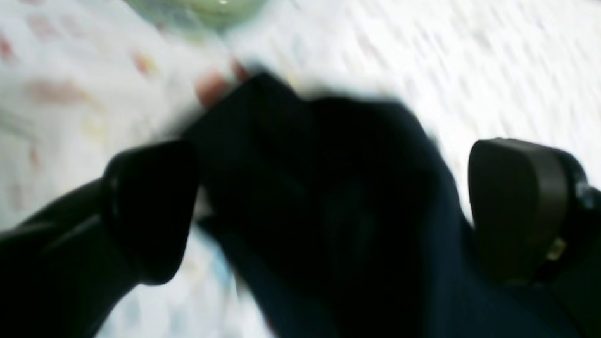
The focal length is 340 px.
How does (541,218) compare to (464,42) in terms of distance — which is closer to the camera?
(541,218)

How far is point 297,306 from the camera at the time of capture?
0.532 ft

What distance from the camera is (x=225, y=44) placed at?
21.4 centimetres

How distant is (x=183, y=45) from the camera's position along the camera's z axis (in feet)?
0.679

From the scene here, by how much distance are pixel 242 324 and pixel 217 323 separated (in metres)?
0.012

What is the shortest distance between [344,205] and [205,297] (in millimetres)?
81

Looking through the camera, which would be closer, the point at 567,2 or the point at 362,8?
the point at 362,8

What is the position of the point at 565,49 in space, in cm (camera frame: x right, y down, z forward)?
(24.9, -11.3, 29.9)

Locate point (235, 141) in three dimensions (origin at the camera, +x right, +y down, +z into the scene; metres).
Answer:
(-0.033, -0.014, 0.186)

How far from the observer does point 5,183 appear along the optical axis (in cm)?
16.7

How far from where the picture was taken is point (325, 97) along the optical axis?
0.717 feet

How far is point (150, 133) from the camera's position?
18.8 cm

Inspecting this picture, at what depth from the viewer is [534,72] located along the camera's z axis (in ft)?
0.909

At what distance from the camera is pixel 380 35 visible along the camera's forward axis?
0.247 m

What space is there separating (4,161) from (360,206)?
16.5cm

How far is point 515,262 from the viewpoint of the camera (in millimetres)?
67

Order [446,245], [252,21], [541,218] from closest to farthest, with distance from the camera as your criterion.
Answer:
1. [541,218]
2. [446,245]
3. [252,21]

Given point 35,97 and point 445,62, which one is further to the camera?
point 445,62

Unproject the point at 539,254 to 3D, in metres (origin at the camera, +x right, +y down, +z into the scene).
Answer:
(0.048, 0.017, 0.063)

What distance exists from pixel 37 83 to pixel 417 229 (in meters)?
0.202

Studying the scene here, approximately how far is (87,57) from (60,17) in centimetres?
2.6

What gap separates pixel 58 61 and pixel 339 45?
6.18 inches

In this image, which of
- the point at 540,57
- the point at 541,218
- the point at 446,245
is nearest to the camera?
the point at 541,218
